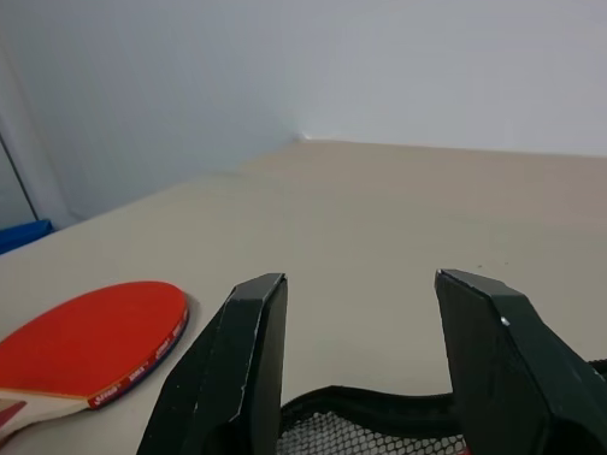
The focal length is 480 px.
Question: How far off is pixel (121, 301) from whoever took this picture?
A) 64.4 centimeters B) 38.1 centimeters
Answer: B

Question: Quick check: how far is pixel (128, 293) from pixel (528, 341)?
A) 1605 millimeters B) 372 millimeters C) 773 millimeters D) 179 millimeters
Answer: B

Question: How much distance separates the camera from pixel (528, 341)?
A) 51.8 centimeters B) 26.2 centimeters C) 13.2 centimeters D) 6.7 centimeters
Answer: D

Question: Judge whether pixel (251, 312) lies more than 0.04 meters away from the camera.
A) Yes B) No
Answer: A

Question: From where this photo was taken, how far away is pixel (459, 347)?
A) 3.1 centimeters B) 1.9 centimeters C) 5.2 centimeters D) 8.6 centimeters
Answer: D

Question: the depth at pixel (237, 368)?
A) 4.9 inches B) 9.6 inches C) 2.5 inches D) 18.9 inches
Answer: C

